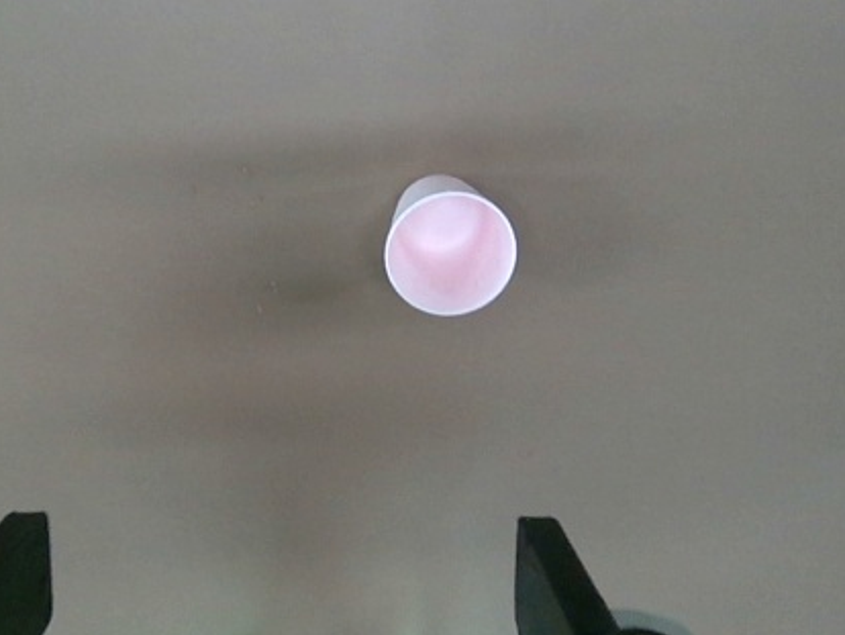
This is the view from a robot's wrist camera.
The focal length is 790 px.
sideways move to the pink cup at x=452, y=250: Right by 3.4 inches
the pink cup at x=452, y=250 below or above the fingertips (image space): Above
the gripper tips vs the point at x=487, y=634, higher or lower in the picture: Higher
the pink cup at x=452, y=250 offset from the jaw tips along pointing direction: 14.5 inches
